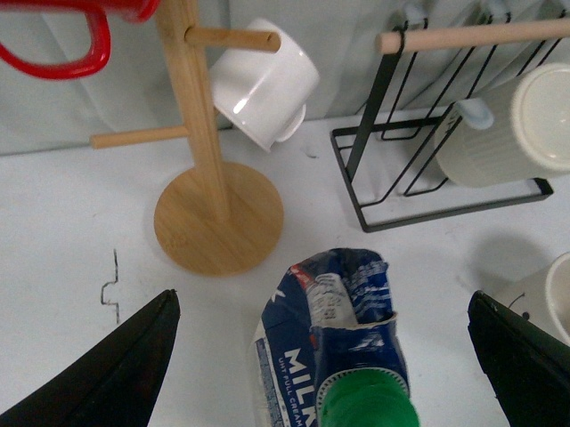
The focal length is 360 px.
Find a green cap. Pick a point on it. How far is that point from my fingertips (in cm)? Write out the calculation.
Where the fingertips would meet: at (316, 293), depth ≈ 10.2 cm
Green cap: at (367, 398), depth ≈ 10.5 cm
Ahead = object depth - fingertip depth = 10.5 - 10.2 = 0.3 cm
Right of the fingertips ≈ 1.6 cm
Down from the fingertips ≈ 3.2 cm
Straight-line distance = √(ahead² + right² + down²) = √(0.3² + 1.6² + 3.2²) = 3.6 cm
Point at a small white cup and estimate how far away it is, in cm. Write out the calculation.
Position in the image: (262, 89)
Edge pixels: (232, 123), (298, 47)
Size in the image = √((298 - 232)² + (123 - 47)²) = 101 px
True size ≈ 6.6 cm
Depth = focal length · true size / size in the image = 360 · 6.6 / 101 = 23.5 cm
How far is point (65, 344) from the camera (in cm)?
29.9
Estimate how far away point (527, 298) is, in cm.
27.7
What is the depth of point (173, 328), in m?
0.096
